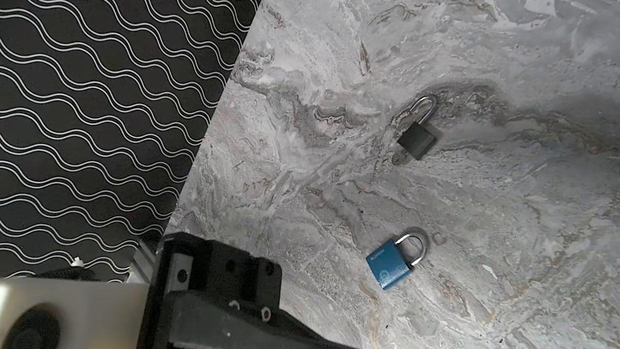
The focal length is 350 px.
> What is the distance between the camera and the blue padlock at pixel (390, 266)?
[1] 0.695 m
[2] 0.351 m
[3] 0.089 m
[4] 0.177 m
2
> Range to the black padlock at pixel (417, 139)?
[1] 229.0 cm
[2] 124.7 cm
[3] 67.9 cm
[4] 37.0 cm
4
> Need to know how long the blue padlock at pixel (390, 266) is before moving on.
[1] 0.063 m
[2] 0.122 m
1
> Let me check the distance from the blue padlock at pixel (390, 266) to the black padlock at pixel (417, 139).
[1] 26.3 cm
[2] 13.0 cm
2
